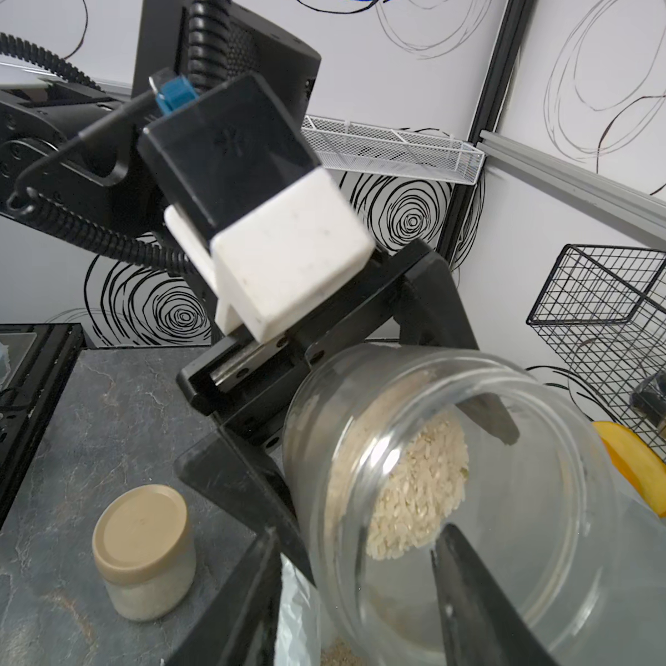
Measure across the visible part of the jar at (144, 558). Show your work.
Physical span ≈ 12.5 cm
Opposite edges: (133, 489), (154, 618)
Span in the image = sqrt((154 - 133)^2 + (618 - 489)^2) = 131 px
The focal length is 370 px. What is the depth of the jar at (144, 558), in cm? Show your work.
Distance = focal length * physical span / span in the image = 370 * 12.5 / 131 = 35.3 cm
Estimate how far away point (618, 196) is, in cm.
45.1
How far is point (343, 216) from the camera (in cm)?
8.0
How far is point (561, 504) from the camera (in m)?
0.10
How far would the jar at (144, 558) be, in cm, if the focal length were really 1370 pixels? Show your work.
Distance = focal length * physical span / span in the image = 1370 * 12.5 / 131 = 130.7 cm
